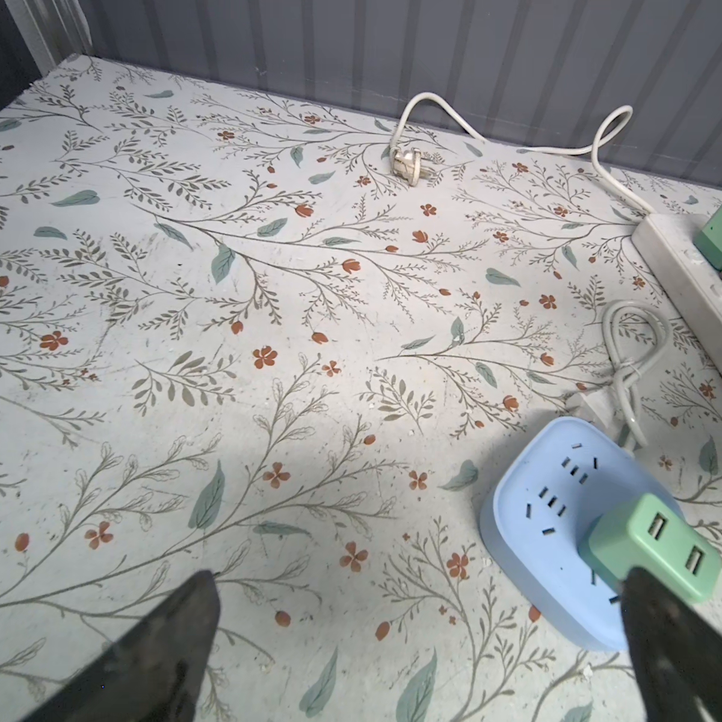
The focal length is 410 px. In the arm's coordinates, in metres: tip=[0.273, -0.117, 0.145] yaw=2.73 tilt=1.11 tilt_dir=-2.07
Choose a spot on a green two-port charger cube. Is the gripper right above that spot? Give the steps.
Green two-port charger cube: pixel (641, 535)
Where the gripper would land: (370, 644)
Offset right in the image ≈ 0.109 m
Offset up in the image ≈ 0.031 m
Image right, in the arm's axes = (cos(yaw), sin(yaw)) = (cos(2.73), sin(2.73)) = (-0.916, 0.400)
Image up, in the arm's axes = (-sin(yaw), cos(yaw)) = (-0.400, -0.916)
Move = offset right × image right + offset up × image up = 0.109 × (-0.916, 0.400) + 0.031 × (-0.400, -0.916) = (-0.112, 0.015) m
Goal = tip + move = (0.273, -0.117) + (-0.112, 0.015) = (0.161, -0.102) m
Length of the move = √((-0.112)² + 0.015²) = 0.113 m
Lined up (within 0.02 m)? 0.113 ≥ 0.02, so no
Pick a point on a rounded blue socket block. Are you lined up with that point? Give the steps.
Rounded blue socket block: pixel (540, 560)
Where the gripper would land: (370, 644)
Offset right in the image ≈ 0.082 m
Offset up in the image ≈ 0.032 m
Image right, in the arm's axes = (cos(yaw), sin(yaw)) = (cos(2.73), sin(2.73)) = (-0.916, 0.400)
Image up, in the arm's axes = (-sin(yaw), cos(yaw)) = (-0.400, -0.916)
Move = offset right × image right + offset up × image up = 0.082 × (-0.916, 0.400) + 0.032 × (-0.400, -0.916) = (-0.088, 0.003) m
Goal = tip + move = (0.273, -0.117) + (-0.088, 0.003) = (0.185, -0.114) m
Length of the move = √((-0.088)² + 0.003²) = 0.088 m
Lined up (within 0.02 m)? 0.088 ≥ 0.02, so no
